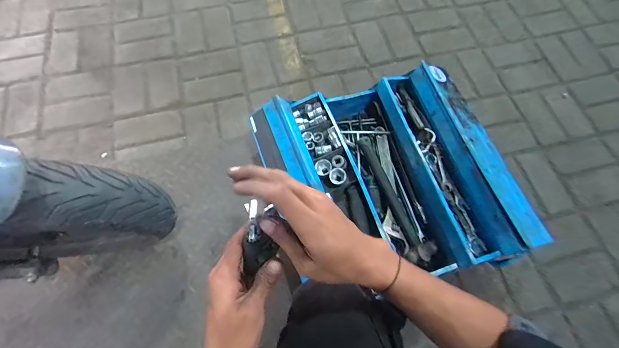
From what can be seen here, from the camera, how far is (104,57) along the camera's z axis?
105.3 cm

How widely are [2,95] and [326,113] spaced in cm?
106.9

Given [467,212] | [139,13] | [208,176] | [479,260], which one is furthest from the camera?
[139,13]

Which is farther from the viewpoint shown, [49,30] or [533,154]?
[49,30]

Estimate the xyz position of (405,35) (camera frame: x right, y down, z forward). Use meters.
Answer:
(0.351, -0.505, 1.088)

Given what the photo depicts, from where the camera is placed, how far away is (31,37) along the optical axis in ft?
3.545

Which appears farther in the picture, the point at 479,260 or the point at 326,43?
the point at 326,43

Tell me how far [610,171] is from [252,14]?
125.7cm

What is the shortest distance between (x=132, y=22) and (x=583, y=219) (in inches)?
64.98

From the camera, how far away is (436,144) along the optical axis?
0.788 meters

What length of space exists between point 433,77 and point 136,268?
93.8 centimetres

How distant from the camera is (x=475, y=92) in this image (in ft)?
3.421

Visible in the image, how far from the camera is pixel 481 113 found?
3.525 ft

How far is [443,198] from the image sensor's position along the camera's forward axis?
70.4cm

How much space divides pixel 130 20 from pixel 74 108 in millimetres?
403

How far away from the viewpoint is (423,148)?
0.783 meters

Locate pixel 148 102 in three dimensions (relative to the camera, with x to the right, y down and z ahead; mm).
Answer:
(-521, -232, 968)

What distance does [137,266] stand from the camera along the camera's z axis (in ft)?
2.506

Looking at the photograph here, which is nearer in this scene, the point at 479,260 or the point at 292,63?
the point at 479,260

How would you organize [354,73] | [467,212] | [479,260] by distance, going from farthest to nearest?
[354,73]
[467,212]
[479,260]

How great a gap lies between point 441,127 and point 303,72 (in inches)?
19.89

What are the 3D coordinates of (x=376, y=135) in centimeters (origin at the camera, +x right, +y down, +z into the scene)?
(19.7, -11.2, 87.5)

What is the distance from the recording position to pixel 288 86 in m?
1.012
